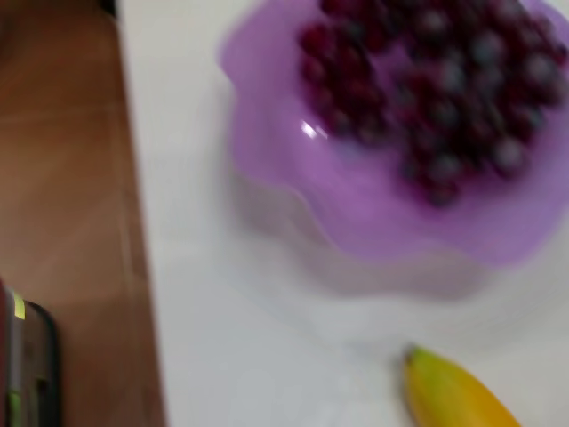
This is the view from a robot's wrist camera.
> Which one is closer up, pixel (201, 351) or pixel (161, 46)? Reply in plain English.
Of pixel (201, 351) and pixel (161, 46), the camera is closer to pixel (201, 351).
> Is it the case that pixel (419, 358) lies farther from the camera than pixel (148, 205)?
No
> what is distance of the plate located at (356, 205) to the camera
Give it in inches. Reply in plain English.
The plate located at (356, 205) is at a depth of 13.1 inches.
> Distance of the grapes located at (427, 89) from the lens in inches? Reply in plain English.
In this image, the depth of the grapes located at (427, 89) is roughly 11.7 inches.
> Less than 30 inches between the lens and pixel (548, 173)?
Yes
